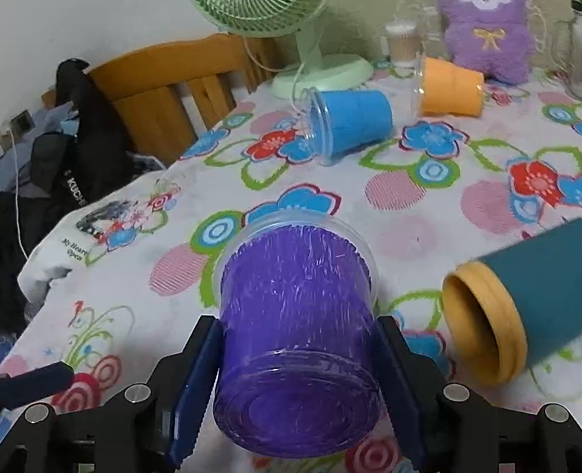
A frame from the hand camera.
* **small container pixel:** 403,43
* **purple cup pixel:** 299,336
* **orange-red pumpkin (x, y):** not in this picture
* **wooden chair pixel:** 173,83
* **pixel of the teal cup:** 540,296
